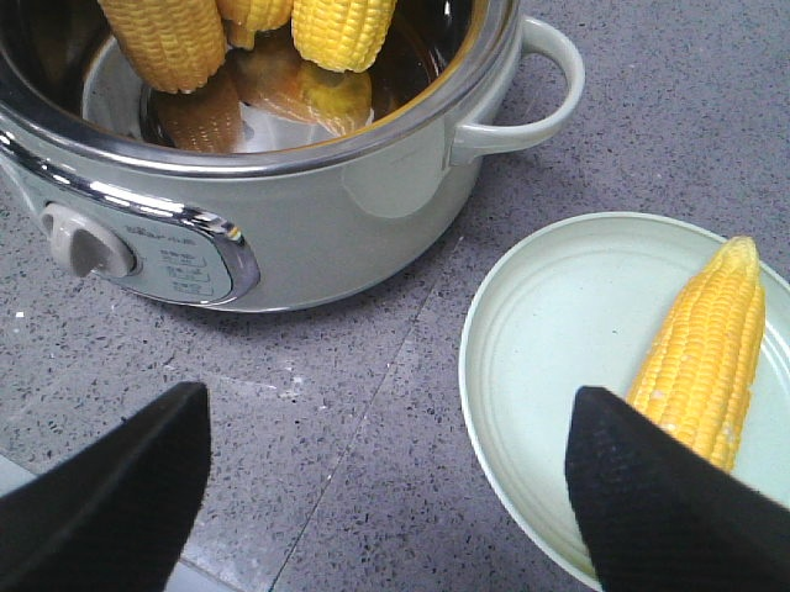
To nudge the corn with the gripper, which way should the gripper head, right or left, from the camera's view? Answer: right
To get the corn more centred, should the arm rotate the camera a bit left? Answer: no
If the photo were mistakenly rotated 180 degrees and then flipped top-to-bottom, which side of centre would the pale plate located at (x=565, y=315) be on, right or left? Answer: left
